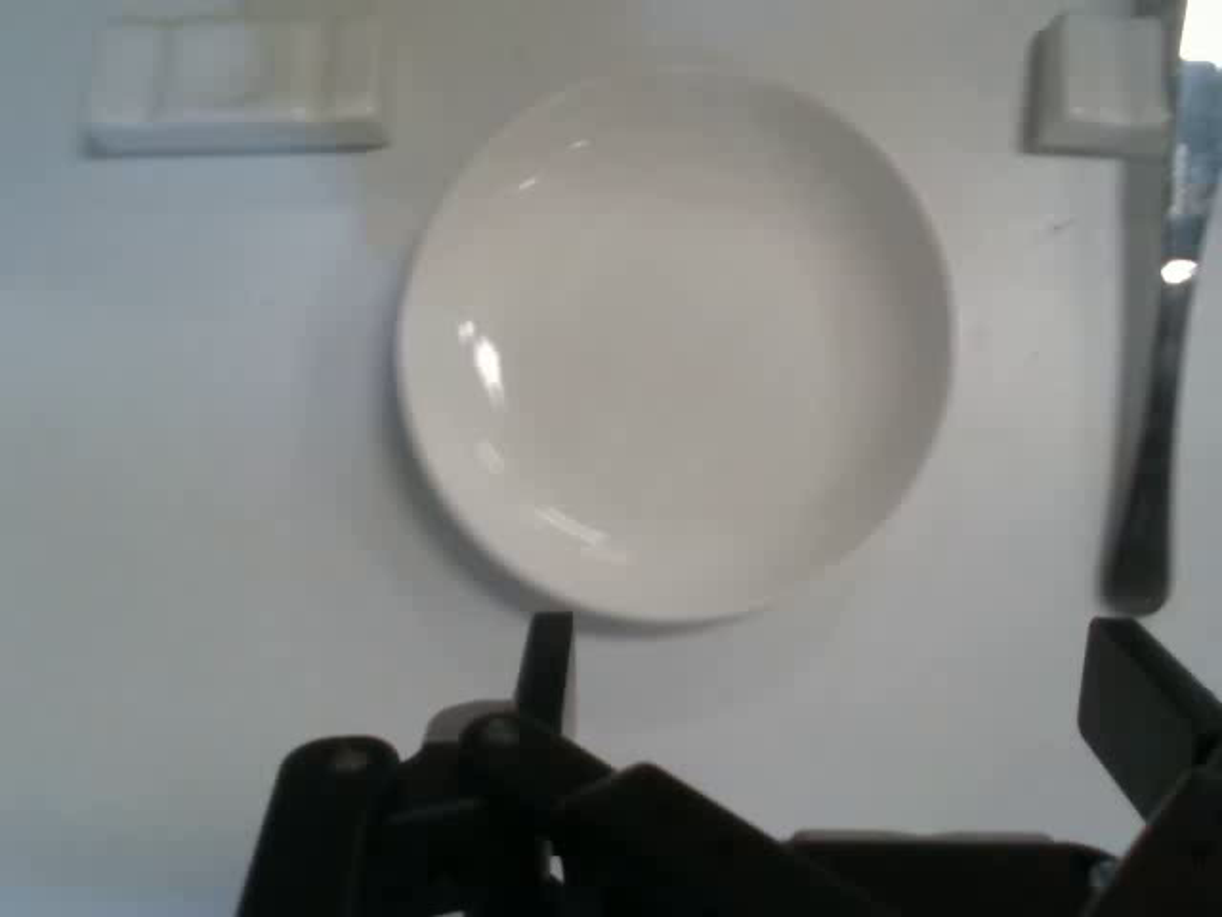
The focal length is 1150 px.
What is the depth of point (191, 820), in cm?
38.0
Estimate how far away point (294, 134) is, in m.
0.396
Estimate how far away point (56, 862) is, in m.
0.380
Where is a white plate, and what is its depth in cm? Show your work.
Position in the image: (676, 319)
Edge pixels: (533, 582), (818, 107)
Size in the image = √((818 − 533)² + (582 − 107)²) = 554 px
True size ≈ 18.1 cm
Depth = focal length × true size / size in the image = 1150 × 18.1 / 554 = 37.6 cm
